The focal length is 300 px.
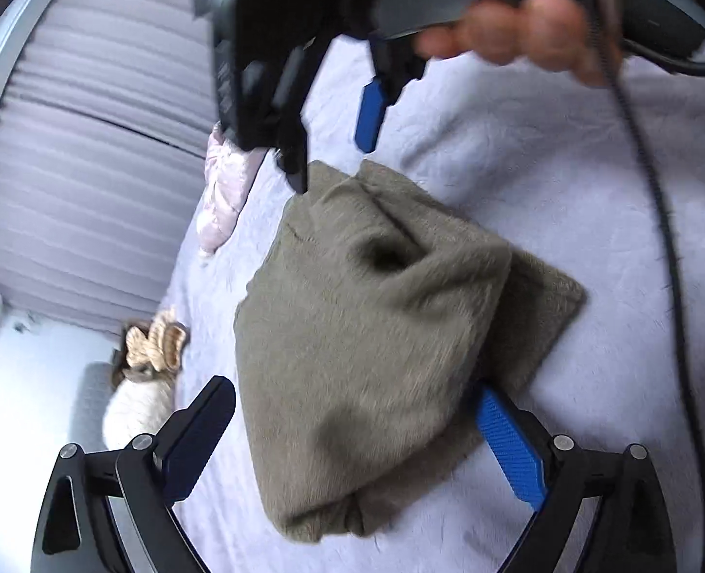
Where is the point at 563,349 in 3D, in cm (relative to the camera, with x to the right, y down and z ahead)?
(9.2, 2.7, 10.5)

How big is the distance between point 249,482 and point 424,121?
0.43 metres

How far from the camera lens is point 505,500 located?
101 mm

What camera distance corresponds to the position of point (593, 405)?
3.42 inches

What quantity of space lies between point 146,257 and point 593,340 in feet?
6.61

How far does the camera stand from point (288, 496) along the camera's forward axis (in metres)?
0.12

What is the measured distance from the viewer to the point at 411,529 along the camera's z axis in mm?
132

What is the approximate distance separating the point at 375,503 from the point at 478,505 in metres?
0.07

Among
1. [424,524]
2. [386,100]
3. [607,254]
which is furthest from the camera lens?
[386,100]

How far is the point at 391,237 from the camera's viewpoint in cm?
14.2

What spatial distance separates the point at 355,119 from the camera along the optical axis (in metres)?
0.30

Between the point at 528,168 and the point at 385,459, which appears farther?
the point at 528,168

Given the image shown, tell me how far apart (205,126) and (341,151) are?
4.947 ft

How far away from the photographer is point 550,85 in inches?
5.10

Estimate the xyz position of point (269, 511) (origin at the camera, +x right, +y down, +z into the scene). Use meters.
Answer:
(-0.043, 0.117, 0.120)

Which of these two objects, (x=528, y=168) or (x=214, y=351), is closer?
(x=528, y=168)

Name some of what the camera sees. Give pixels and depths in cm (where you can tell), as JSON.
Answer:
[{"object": "olive-brown knitted sweater", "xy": [364, 341]}, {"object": "lilac plush blanket", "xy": [568, 204], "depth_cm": 11.7}]

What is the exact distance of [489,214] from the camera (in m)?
0.15
